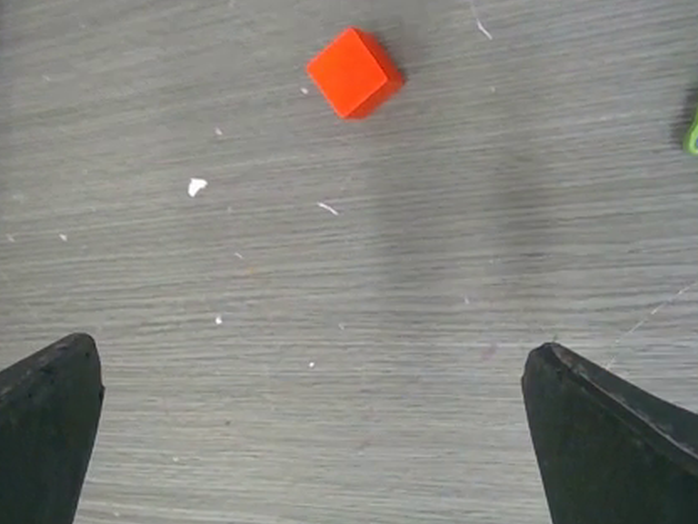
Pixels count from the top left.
* **the spot at (579,120) depth (from camera):** 274 mm
* **the spot at (69,375) camera range:** 131 mm
* **nearest to cam (the spot at (26,62)|the spot at (557,492)):** the spot at (557,492)
* **depth of the spot at (294,199):** 317 mm
* **distance from the spot at (296,89) to the spot at (26,62):** 146 mm
* **depth of the spot at (274,494):** 343 mm
* **distance from camera to the spot at (296,89):** 310 mm
